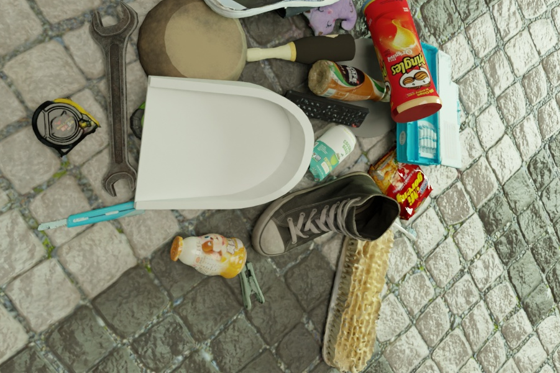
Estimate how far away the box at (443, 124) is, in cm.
107.5
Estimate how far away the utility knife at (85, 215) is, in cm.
80.3
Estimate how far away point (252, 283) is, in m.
0.91
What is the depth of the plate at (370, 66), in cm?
102.7
